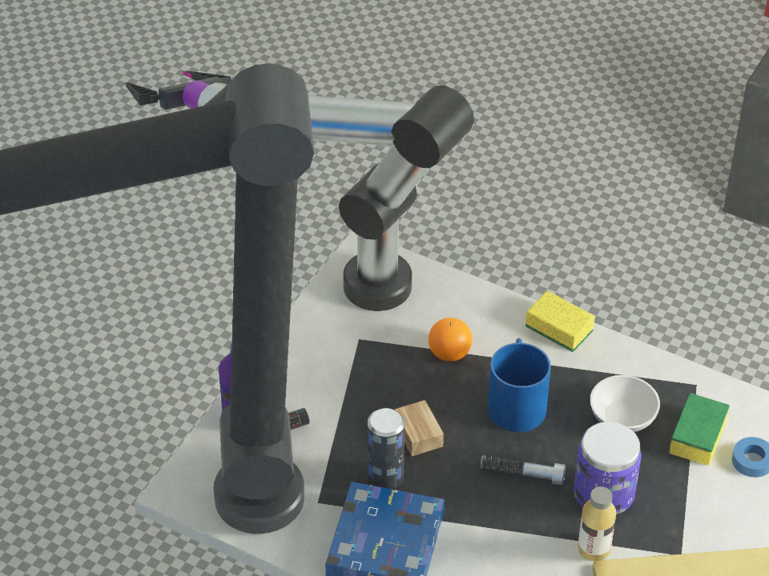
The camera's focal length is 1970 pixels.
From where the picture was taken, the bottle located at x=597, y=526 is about 2.7 metres away.
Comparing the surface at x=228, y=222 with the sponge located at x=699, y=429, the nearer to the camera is the sponge located at x=699, y=429.
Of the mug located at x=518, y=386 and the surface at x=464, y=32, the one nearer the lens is the mug located at x=518, y=386.
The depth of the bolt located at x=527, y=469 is 2.9 metres.
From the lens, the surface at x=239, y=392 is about 2.7 metres away.
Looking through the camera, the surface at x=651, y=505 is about 2.9 metres away.
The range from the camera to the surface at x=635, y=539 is 2.8 metres.
